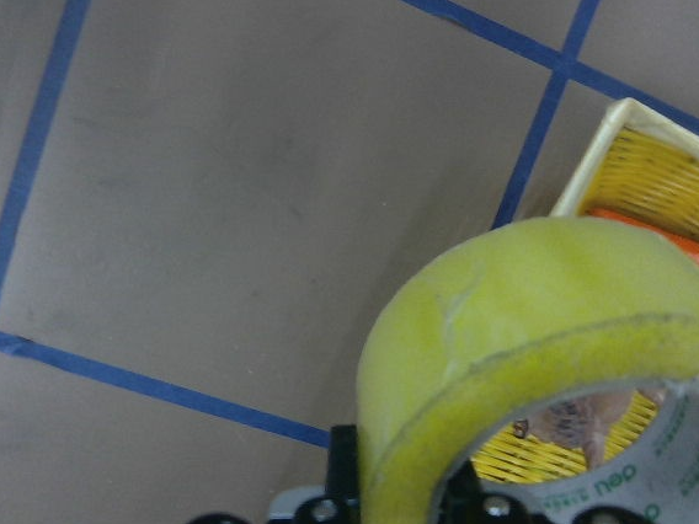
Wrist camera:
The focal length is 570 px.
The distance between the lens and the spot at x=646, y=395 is 25 cm.
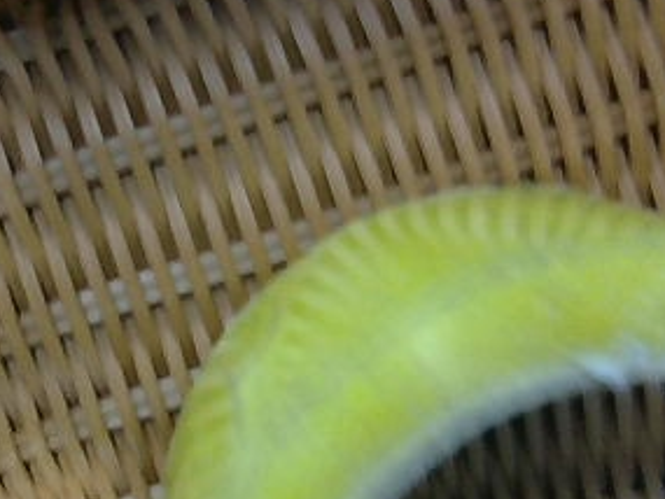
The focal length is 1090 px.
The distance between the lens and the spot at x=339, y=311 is 15 cm.
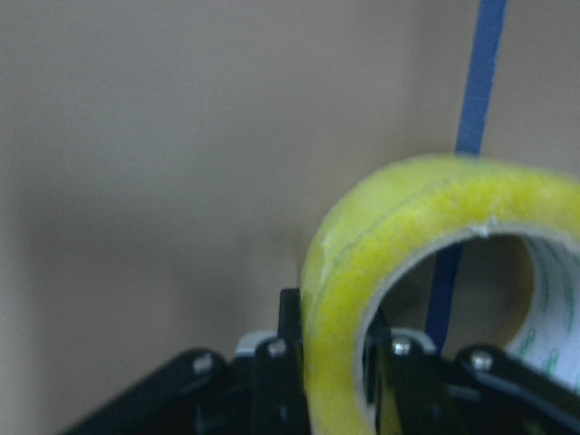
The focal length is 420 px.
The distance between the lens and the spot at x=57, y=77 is 15 cm.
